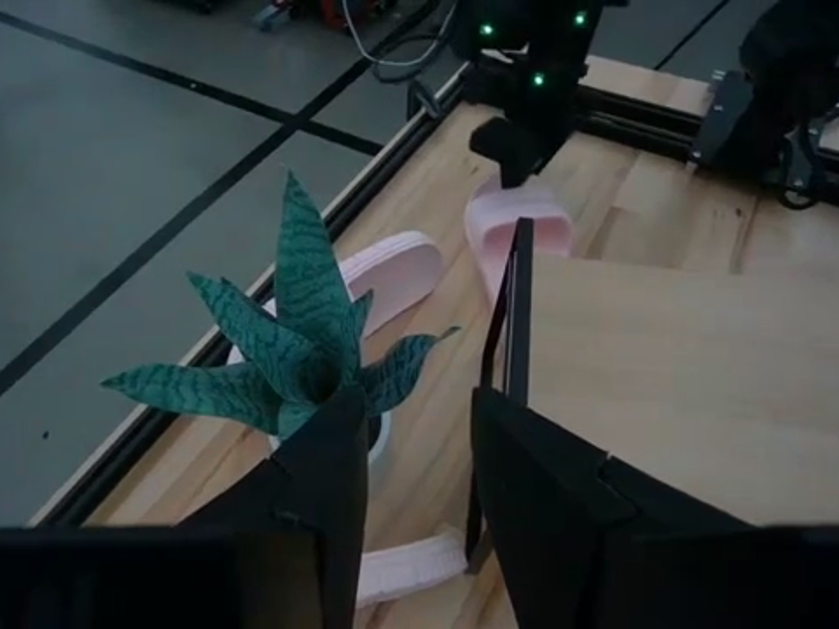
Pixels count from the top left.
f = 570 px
**Question:** Left or right of the gripper: the plant located at column 243, row 387? Reply in plain English.
**Answer:** Left.

**Question:** What is the remaining forward travel for the fingers to reach the plant located at column 243, row 387? Reply in plain English.
**Answer:** That'd be 228 mm.

